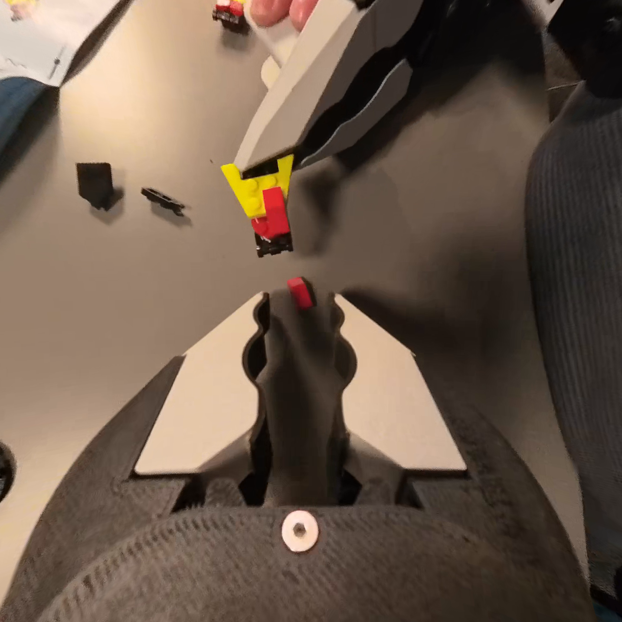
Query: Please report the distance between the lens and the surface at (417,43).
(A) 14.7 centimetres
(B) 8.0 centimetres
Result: (A) 14.7 centimetres
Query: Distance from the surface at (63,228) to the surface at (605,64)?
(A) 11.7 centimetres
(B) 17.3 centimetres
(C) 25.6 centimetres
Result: (C) 25.6 centimetres
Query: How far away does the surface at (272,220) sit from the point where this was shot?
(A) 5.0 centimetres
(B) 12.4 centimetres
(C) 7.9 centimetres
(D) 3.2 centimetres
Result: (B) 12.4 centimetres
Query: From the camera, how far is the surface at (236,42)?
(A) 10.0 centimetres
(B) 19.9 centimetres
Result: (B) 19.9 centimetres
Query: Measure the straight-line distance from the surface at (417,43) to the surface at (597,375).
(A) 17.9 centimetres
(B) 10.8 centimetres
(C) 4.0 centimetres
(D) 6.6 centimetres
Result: (A) 17.9 centimetres
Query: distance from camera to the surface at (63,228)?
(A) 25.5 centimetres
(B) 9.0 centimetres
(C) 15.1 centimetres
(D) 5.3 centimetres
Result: (C) 15.1 centimetres
